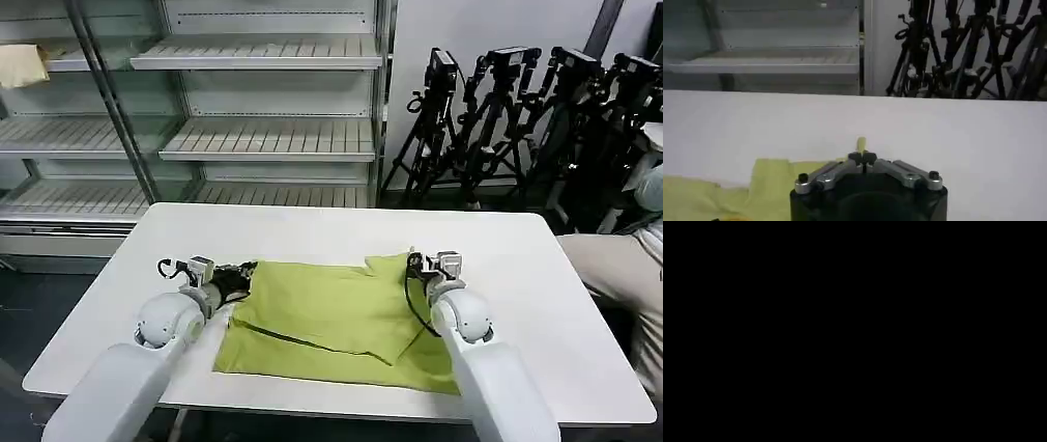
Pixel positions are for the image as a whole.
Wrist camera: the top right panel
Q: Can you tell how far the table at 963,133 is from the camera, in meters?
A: The depth is 0.28 m.
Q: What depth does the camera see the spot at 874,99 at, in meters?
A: It's roughly 0.39 m from the lens.
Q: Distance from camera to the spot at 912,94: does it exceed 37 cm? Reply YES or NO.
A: YES
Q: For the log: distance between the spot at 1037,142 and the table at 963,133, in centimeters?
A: It's about 9 cm.
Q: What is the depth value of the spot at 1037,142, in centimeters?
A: Roughly 26 cm.
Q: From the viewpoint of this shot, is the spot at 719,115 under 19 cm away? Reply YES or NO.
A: NO
